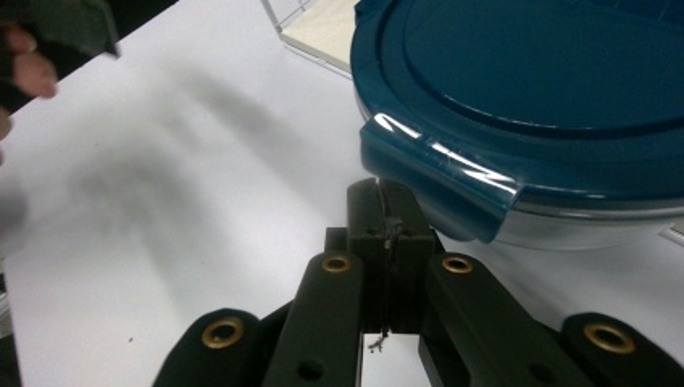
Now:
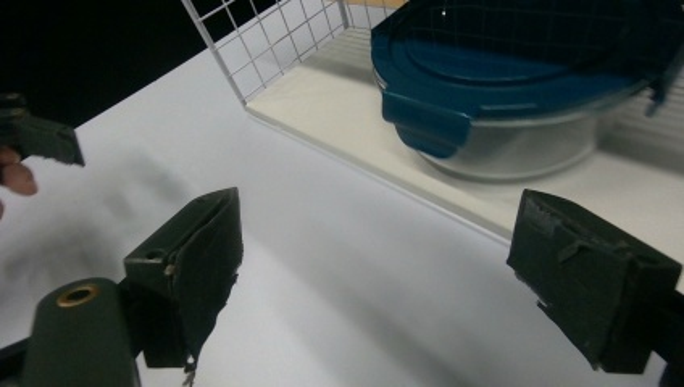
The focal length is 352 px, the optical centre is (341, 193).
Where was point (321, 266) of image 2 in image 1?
hidden
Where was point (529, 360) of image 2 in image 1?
hidden
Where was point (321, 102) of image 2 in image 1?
hidden
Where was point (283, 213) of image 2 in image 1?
[330, 162]
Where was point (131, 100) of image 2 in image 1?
[150, 28]
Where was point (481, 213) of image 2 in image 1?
hidden
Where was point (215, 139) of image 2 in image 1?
[246, 73]
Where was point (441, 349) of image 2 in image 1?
hidden
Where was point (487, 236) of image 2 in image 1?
hidden
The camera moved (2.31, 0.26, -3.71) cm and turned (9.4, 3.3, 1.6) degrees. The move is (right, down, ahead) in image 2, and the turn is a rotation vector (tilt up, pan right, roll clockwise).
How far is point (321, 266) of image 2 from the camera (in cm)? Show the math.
Match in image 1: hidden, so can't triangulate
Depth by eye ≈ 21.7 cm
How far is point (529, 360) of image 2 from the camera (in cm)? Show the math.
Match in image 1: hidden, so can't triangulate
Depth by eye ≈ 15.7 cm
